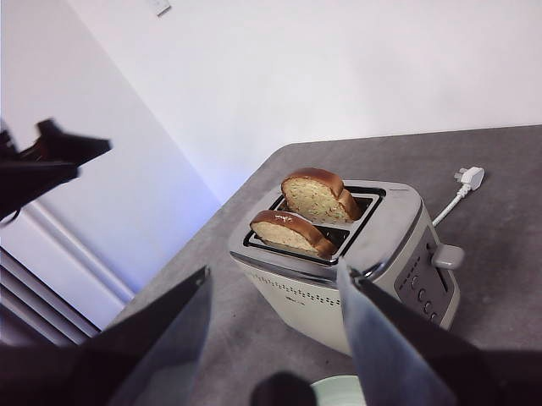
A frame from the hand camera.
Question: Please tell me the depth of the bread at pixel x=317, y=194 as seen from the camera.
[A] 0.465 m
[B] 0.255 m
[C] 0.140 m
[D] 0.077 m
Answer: [A]

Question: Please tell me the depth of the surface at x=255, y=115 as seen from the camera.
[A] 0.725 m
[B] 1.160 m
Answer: [B]

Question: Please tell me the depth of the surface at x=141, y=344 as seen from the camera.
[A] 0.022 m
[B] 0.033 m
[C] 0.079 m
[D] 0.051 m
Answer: [C]

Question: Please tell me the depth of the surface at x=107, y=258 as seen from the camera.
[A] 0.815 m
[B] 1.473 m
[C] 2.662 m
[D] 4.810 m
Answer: [B]

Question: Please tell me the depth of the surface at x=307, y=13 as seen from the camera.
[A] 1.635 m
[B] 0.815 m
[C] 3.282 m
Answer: [B]

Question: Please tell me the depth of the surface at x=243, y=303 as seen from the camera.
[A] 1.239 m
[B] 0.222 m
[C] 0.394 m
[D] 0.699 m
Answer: [D]

